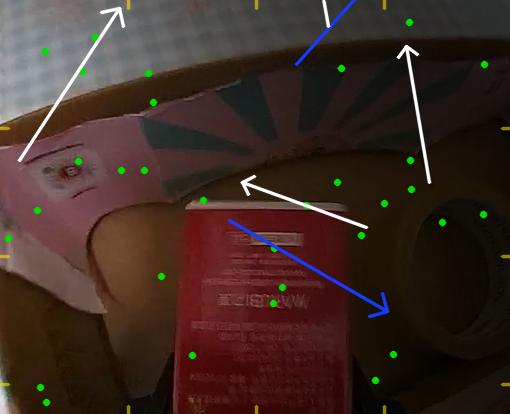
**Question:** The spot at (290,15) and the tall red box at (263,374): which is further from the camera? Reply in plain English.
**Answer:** Between the spot at (290,15) and the tall red box at (263,374), the more distant from the lens is the spot at (290,15).

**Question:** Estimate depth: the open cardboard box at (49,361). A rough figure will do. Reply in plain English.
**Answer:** The picture puts the open cardboard box at (49,361) at a depth of 13 centimeters.

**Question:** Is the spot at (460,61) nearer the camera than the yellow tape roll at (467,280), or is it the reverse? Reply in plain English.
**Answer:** For the spot at (460,61) versus the yellow tape roll at (467,280), closer to the camera is the spot at (460,61).

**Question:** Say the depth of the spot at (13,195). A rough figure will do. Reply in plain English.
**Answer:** From the lens, the spot at (13,195) is about 14 centimeters away.

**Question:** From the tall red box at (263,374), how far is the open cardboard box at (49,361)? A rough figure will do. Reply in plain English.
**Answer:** The direct distance between the tall red box at (263,374) and the open cardboard box at (49,361) works out to 10 centimeters.

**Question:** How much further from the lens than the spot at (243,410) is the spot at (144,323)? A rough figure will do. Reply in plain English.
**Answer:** The range offset of the spot at (144,323) beyond the spot at (243,410) is 13 centimeters.

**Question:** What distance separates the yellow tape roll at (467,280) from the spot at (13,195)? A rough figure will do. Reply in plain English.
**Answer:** Measured in 3D, the distance from the yellow tape roll at (467,280) to the spot at (13,195) is 25 centimeters.

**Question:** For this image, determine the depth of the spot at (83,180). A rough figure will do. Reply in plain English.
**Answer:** Measured from the camera, the spot at (83,180) is 17 centimeters away.

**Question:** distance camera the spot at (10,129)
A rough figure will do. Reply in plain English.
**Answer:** The distance from the camera to the spot at (10,129) is 13 centimeters.

